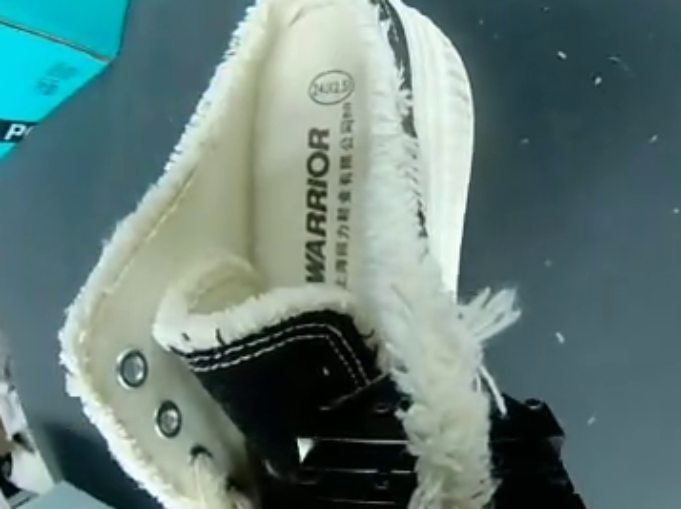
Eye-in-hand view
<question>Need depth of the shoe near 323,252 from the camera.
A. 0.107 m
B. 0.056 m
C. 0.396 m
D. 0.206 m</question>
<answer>A. 0.107 m</answer>
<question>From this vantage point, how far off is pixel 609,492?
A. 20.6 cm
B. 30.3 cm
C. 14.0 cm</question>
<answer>C. 14.0 cm</answer>
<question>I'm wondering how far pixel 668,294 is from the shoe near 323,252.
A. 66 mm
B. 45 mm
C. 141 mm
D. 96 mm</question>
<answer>C. 141 mm</answer>
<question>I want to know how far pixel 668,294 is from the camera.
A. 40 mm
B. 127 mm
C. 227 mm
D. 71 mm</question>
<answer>B. 127 mm</answer>
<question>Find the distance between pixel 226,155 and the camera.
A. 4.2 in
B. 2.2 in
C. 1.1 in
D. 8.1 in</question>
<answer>A. 4.2 in</answer>
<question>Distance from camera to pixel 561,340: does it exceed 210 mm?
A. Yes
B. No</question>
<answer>B. No</answer>
